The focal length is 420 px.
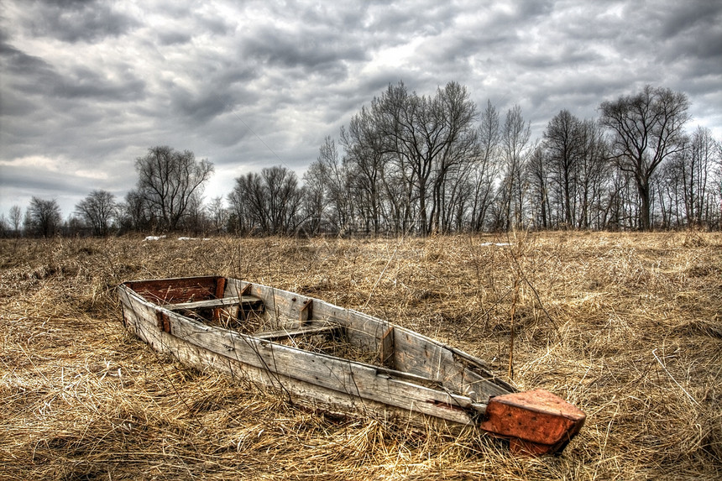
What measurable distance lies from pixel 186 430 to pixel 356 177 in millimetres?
36889

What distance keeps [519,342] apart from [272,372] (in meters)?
2.92

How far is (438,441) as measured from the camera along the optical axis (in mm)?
2361

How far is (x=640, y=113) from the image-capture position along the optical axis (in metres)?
33.7

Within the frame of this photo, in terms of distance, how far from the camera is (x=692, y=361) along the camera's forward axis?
381 cm

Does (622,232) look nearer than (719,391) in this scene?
No

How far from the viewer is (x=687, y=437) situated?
7.97ft

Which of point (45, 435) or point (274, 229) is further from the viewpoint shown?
point (274, 229)

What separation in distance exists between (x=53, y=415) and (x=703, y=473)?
4220 mm

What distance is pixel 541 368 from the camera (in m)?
3.80

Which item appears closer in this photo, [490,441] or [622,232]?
[490,441]

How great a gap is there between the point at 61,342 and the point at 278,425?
357 centimetres

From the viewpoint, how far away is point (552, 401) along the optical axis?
215 centimetres

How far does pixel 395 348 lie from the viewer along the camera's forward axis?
11.1ft

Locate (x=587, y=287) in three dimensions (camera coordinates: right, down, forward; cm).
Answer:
(374, 78, 686)

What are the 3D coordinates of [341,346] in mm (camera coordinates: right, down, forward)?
(-182, 977, 3838)

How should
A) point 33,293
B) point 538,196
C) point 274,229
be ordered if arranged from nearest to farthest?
point 33,293 < point 274,229 < point 538,196

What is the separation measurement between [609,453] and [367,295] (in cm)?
439

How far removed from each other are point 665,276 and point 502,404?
21.3 feet

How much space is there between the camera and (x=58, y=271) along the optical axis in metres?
8.19

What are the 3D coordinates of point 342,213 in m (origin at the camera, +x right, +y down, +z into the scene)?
(-0.64, -0.91, 14.14)

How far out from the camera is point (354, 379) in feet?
8.64

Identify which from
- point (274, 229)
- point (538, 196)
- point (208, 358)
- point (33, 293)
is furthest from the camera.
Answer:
point (538, 196)
